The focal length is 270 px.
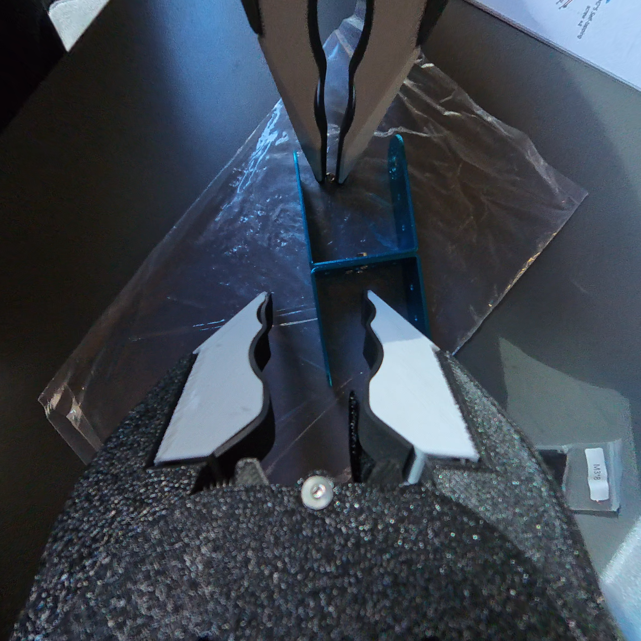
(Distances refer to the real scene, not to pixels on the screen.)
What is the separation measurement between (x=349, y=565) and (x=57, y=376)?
19.9 cm

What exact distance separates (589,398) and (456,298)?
0.101 meters

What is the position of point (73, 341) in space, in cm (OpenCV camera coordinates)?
(-14.7, 1.3, 16.0)

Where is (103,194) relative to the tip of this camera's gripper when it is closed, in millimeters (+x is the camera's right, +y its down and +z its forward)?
(-127, -59, 7)

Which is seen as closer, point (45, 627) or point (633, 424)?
point (45, 627)

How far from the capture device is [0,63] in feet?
0.486

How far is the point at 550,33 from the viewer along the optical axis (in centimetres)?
15.9

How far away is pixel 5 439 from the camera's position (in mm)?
160

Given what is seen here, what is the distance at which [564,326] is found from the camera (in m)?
0.163

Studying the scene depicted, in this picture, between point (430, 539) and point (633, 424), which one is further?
point (633, 424)

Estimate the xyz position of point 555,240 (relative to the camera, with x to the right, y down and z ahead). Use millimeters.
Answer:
(141, -48, 162)

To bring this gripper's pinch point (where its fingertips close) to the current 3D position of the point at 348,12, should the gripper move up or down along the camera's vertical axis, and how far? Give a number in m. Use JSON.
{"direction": "up", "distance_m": 0.166}

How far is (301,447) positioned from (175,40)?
0.253m

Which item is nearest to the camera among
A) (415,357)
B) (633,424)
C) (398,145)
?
(415,357)

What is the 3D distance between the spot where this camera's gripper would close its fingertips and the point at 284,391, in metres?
0.062

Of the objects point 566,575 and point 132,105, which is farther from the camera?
point 132,105

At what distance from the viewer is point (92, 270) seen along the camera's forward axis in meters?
0.160

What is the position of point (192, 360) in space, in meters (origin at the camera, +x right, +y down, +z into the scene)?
(-0.042, 0.013, 0.088)

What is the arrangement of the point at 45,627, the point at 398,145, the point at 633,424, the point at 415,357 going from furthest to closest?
the point at 633,424 → the point at 398,145 → the point at 415,357 → the point at 45,627

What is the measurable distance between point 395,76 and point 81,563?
0.561 feet

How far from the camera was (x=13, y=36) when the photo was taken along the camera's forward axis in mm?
148

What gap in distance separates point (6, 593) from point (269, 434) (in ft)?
0.766

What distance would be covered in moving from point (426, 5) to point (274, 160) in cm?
9.3

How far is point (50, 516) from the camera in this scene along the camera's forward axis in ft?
0.527

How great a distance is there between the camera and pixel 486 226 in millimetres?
162

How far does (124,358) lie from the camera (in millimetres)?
160

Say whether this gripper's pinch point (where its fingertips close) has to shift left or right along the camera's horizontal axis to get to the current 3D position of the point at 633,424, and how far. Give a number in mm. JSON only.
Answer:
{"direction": "right", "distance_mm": 191}
